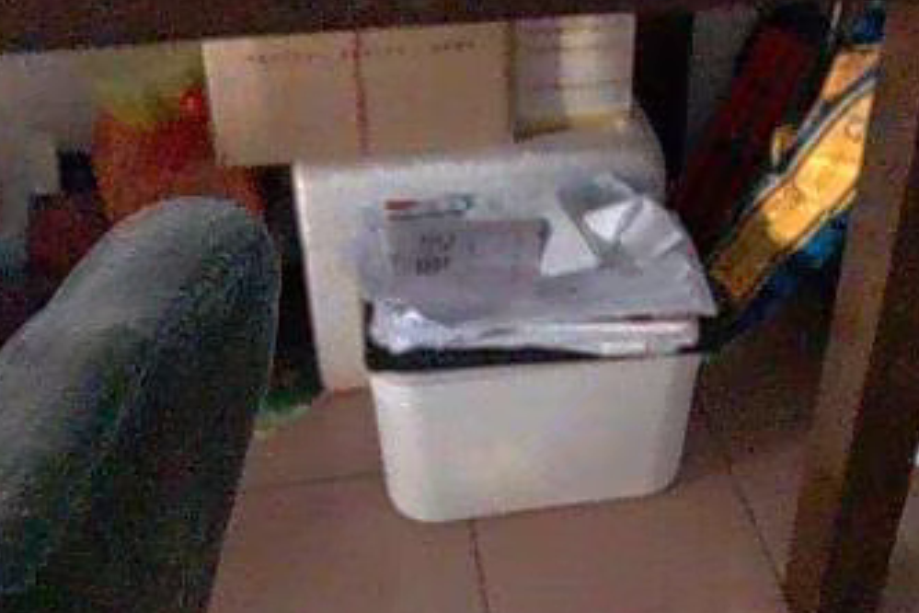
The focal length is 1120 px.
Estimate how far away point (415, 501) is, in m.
1.020
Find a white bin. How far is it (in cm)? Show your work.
Position in the image: (514, 437)
Edge pixels: (382, 447), (685, 430)
Apparent size = √((685 - 382)² + (447 - 430)²) = 303 px
Physical size ≈ 27.2 cm
Depth = focal length · physical size / apparent size = 1120 · 27.2 / 303 = 100.5 cm
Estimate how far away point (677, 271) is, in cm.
97.4
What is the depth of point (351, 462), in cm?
109.8
